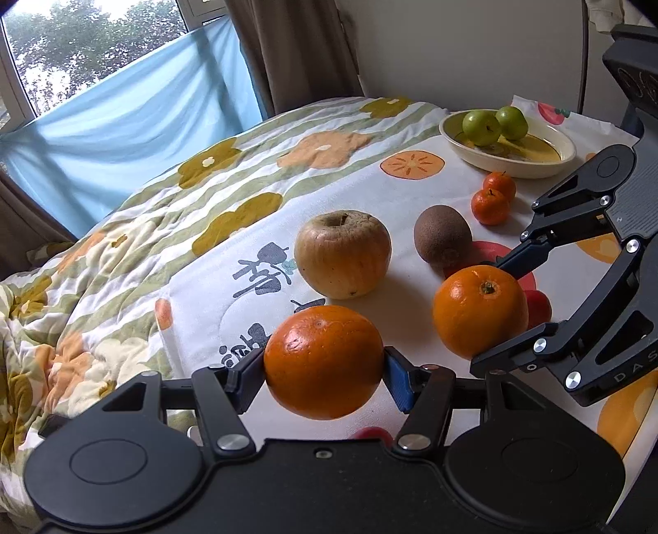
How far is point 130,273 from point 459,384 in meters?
0.861

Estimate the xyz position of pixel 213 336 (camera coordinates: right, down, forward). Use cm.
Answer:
(-9.7, 4.6, 25.8)

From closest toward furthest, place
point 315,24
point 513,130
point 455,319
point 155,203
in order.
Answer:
point 455,319 < point 513,130 < point 155,203 < point 315,24

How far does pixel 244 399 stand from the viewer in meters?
0.107

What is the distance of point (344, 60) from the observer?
1.274 meters

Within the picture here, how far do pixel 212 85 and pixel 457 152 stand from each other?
4.696ft

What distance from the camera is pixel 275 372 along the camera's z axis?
12.7cm

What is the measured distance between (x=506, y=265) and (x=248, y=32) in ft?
5.114

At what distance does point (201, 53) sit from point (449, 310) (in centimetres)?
163.5

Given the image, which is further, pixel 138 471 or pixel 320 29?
pixel 320 29

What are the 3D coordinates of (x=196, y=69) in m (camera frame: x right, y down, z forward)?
(-0.627, -1.062, 1.139)

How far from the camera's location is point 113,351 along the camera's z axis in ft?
1.823

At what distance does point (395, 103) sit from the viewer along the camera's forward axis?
1.015 meters

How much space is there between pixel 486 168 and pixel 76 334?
0.961m

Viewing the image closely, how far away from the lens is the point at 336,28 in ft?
3.707

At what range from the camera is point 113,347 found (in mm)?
562

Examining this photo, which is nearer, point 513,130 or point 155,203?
point 513,130

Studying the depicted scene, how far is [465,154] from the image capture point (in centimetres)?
32.3

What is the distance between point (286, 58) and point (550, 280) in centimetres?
150.9

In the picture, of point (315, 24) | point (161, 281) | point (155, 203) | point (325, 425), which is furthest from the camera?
point (315, 24)

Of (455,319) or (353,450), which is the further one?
(455,319)

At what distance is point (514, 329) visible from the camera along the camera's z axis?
0.457 ft

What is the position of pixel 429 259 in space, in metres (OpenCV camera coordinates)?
(0.086, -0.021, 0.237)
